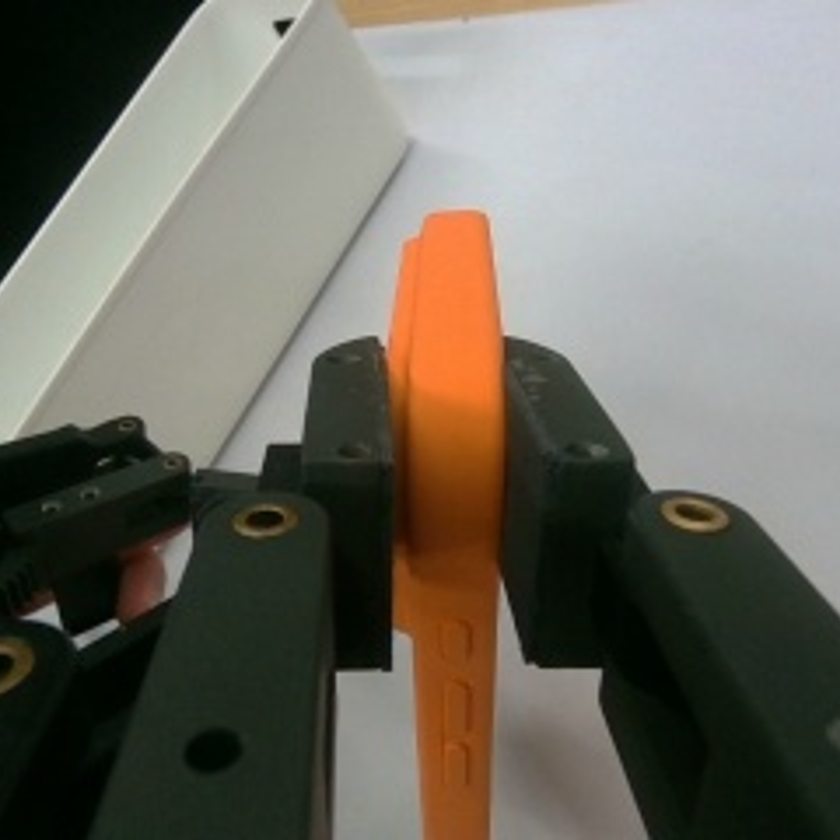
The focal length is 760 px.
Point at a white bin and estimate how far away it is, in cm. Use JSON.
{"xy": [204, 229], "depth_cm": 32.0}
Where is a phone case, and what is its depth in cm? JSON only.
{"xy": [446, 351], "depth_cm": 9.1}
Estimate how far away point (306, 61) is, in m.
0.331
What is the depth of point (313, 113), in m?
0.341
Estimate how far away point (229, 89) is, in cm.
40.6
